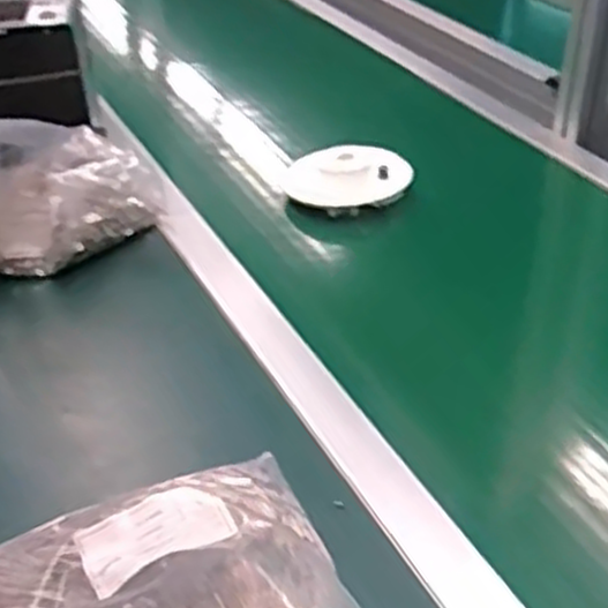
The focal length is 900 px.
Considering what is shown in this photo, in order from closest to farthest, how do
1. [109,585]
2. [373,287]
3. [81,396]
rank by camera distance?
[109,585] < [81,396] < [373,287]

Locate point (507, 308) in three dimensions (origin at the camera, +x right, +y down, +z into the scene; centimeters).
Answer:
(39.9, 1.2, 175.4)

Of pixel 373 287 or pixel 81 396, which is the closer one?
pixel 81 396

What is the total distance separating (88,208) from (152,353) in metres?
0.174

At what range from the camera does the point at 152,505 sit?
498mm

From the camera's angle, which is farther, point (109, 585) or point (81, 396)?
point (81, 396)

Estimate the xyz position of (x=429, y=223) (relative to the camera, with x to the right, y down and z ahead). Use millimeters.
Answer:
(256, -158, 1841)

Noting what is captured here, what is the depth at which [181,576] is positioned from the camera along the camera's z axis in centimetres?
43.1

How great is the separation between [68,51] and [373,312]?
0.982 m

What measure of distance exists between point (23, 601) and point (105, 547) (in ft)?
0.164

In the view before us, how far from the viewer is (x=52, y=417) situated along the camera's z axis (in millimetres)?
636

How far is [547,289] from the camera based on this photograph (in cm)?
123.5

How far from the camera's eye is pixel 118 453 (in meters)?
0.602

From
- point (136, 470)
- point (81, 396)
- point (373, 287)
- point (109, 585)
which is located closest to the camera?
point (109, 585)

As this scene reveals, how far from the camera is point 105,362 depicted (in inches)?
28.42

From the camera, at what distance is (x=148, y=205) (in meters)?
0.860

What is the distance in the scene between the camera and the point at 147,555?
1.517 ft

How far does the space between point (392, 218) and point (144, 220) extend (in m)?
1.019

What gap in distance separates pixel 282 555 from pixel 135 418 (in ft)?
0.638

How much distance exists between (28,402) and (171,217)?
28.7cm

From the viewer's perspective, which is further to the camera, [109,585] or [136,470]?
[136,470]

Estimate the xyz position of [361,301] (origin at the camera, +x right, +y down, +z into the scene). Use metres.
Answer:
(0.116, 0.000, 1.803)

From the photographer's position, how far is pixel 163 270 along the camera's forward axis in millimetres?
823
